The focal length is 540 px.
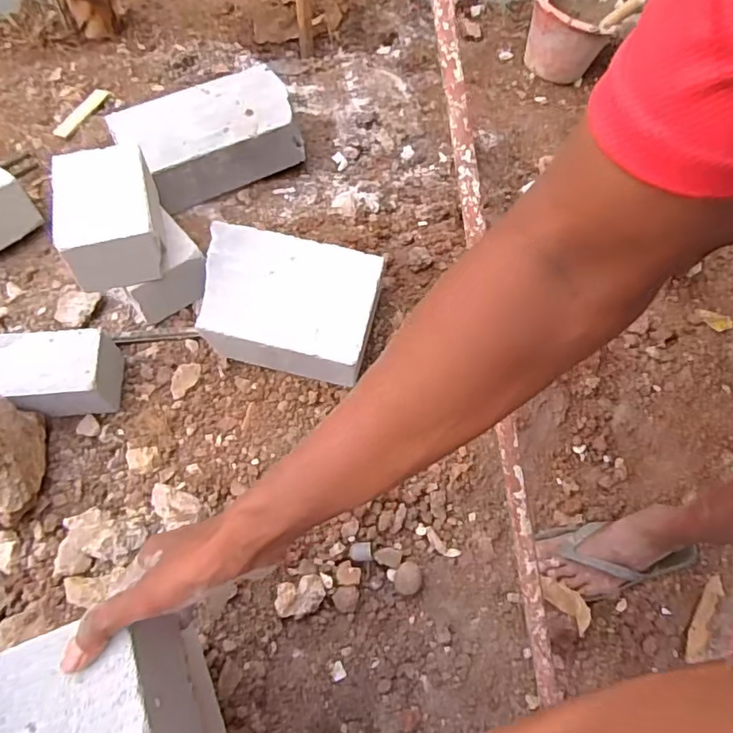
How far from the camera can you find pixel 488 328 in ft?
0.923

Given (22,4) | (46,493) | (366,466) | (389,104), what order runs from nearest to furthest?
1. (366,466)
2. (46,493)
3. (389,104)
4. (22,4)

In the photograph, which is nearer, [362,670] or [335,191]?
[362,670]

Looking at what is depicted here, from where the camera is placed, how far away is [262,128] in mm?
996

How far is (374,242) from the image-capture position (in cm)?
102.1

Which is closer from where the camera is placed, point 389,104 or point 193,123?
point 193,123

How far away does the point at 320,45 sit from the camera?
62.77 inches

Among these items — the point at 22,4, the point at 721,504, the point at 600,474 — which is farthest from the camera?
the point at 22,4

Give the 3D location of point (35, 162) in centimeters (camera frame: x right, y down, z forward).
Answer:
(-65.7, -40.5, 108.0)

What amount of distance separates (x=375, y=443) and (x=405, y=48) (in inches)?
64.74

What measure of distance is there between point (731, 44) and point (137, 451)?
2.625 ft

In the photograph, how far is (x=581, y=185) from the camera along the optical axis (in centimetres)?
23.0

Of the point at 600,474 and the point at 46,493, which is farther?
the point at 600,474

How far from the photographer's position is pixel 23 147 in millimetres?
1102

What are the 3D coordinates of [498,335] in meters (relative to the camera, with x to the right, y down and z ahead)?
(0.068, -0.016, 0.282)

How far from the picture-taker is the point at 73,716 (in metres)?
0.346

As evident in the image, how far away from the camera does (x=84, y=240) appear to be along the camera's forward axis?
0.722m

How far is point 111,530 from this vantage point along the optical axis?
0.721 meters

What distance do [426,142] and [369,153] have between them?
0.149 meters

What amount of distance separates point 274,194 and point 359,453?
86.2cm

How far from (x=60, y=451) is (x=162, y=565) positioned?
53.7cm

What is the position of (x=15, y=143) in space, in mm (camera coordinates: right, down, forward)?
(-709, -449, 1099)

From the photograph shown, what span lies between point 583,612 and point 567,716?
1.925 ft
